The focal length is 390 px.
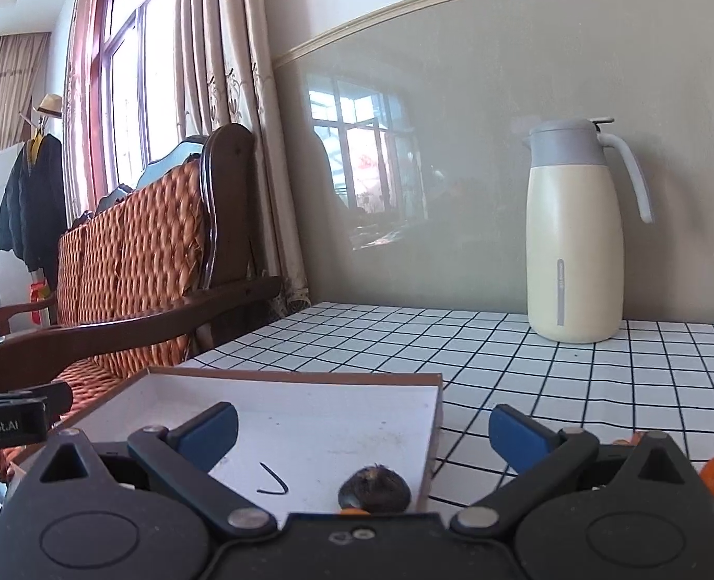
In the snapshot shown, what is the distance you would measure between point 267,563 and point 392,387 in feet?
0.936

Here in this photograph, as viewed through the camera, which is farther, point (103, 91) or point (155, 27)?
point (103, 91)

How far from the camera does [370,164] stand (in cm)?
71.3

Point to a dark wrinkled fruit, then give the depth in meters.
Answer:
(374,490), 0.210 meters

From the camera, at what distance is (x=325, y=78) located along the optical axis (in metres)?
0.724

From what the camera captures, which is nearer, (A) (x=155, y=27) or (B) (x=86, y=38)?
(A) (x=155, y=27)

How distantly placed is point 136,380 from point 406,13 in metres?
0.730

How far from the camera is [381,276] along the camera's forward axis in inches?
29.76

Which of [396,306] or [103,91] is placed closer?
[396,306]

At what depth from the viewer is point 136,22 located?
130.5 cm

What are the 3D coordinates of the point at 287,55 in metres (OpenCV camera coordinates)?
(-0.158, -0.532, 0.758)

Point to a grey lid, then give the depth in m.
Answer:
(565,145), 0.390 m

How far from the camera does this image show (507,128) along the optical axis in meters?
0.548

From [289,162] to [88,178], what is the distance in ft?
5.023

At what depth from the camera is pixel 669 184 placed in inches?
16.28

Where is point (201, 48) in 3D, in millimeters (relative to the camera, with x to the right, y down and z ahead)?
(-392, -616, 793)

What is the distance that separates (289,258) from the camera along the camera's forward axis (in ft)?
2.716

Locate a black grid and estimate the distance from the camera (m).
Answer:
[557, 373], 0.369 m

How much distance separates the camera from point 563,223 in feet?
1.342

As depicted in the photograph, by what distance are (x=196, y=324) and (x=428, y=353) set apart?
1.314 ft
